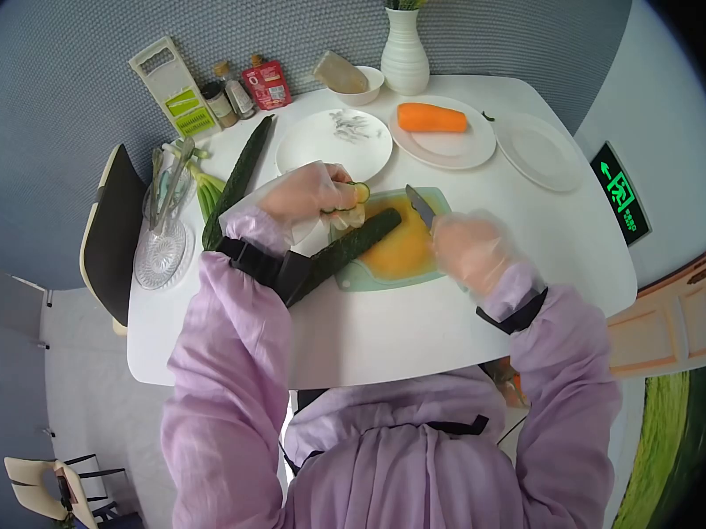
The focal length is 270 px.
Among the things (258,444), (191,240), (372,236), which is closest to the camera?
(258,444)

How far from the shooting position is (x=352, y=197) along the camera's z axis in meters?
0.305

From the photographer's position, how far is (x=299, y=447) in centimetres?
41.0

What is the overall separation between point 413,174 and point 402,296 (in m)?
0.201

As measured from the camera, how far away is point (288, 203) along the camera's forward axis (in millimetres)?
268

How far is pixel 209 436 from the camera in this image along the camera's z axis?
0.169m

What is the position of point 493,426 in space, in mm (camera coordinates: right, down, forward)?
(266, 291, 385)

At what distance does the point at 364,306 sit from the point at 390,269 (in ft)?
0.197

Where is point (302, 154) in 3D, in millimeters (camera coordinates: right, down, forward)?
(-86, -195, 447)

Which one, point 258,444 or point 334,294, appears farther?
point 334,294

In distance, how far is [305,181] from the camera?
28.3 centimetres

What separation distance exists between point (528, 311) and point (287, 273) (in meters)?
0.258

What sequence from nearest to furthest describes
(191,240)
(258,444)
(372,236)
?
(258,444), (372,236), (191,240)

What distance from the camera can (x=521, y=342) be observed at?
24.5 cm

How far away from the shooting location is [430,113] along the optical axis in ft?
1.331

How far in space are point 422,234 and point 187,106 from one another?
1.855 feet

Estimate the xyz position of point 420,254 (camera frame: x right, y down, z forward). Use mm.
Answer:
(93, -14, 368)

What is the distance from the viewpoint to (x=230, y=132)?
1.732 feet

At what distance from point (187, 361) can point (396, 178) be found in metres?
0.384

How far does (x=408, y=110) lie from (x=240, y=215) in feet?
1.114

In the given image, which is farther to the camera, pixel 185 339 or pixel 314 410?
pixel 314 410

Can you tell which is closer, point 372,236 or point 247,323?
point 247,323

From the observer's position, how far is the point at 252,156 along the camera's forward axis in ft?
1.484
